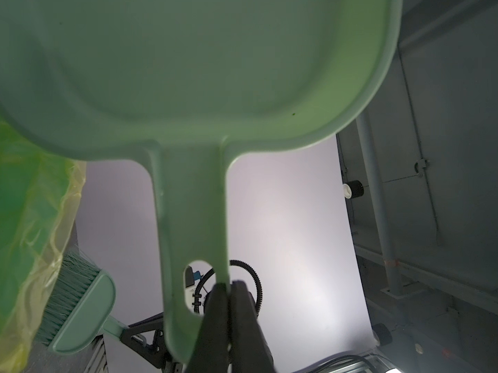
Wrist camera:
How big is the gap between the gripper tips and the mint-green brush?
a. 15.6 centimetres b. 65.7 centimetres c. 25.2 centimetres d. 40.7 centimetres
Answer:
d.
